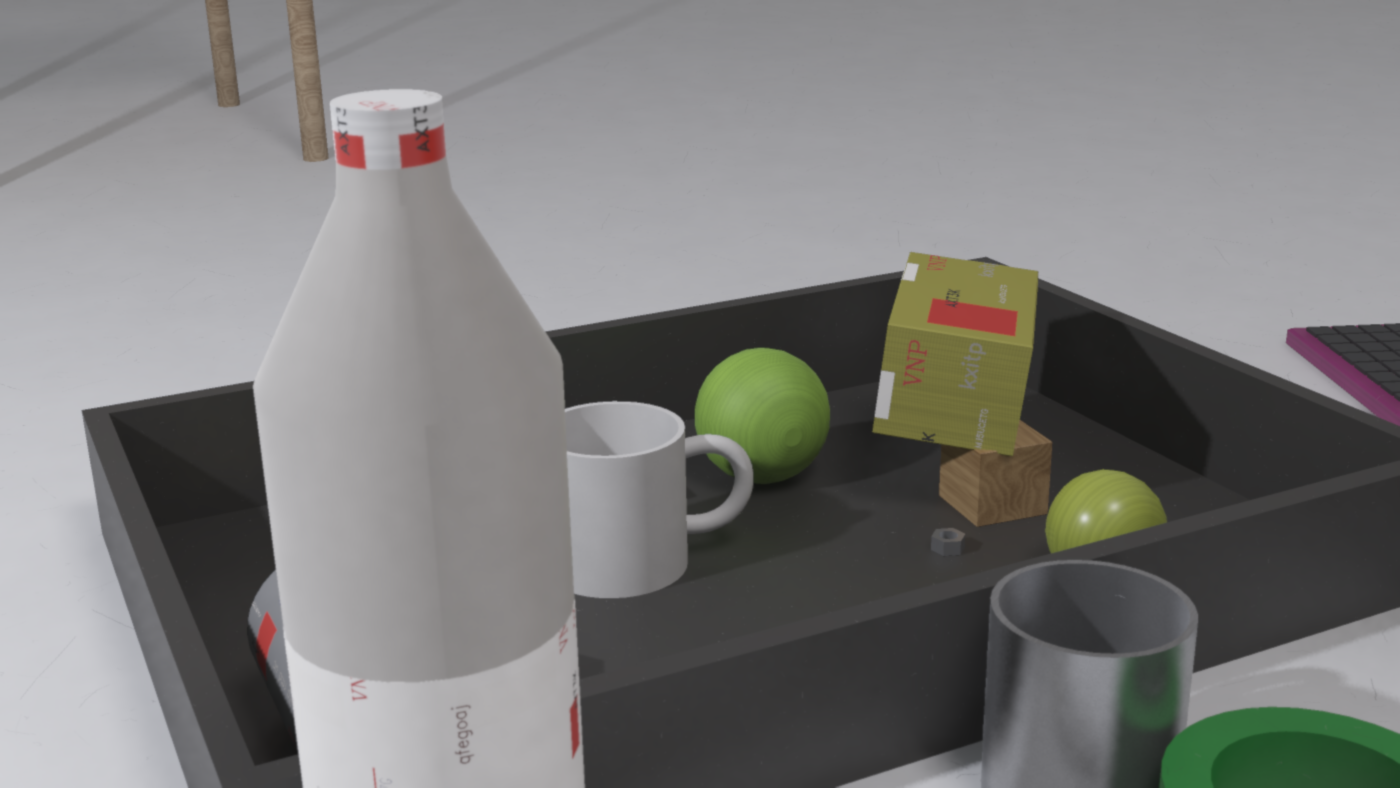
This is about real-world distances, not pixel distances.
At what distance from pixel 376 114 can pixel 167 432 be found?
20.38 inches

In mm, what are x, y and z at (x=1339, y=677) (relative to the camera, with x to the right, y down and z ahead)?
(294, 130, 736)

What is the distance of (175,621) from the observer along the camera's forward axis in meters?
0.65

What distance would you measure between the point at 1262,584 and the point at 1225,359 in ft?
0.68

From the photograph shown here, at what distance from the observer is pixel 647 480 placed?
79.6cm

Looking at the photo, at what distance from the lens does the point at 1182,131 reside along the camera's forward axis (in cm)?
184.5

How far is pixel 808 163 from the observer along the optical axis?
172.6 centimetres

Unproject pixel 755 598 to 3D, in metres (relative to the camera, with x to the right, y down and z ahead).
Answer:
(0.028, 0.103, 0.810)

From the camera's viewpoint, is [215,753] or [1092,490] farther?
[1092,490]

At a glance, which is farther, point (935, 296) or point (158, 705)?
point (935, 296)

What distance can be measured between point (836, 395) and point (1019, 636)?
0.47 meters

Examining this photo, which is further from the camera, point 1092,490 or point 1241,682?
point 1092,490

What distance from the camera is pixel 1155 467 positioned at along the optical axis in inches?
37.54

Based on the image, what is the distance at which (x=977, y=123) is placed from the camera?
1907mm

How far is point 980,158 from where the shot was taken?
1.73 meters

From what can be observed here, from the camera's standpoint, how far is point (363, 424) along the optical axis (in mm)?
423

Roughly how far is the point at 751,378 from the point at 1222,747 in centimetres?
37.3
